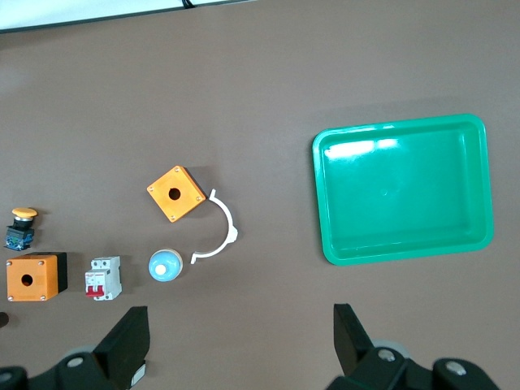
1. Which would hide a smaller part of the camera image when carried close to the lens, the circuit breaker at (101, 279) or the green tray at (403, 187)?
The circuit breaker
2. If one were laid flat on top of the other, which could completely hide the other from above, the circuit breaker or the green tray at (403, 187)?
The green tray
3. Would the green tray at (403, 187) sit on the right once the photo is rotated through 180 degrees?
No
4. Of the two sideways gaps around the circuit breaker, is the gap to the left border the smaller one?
Yes
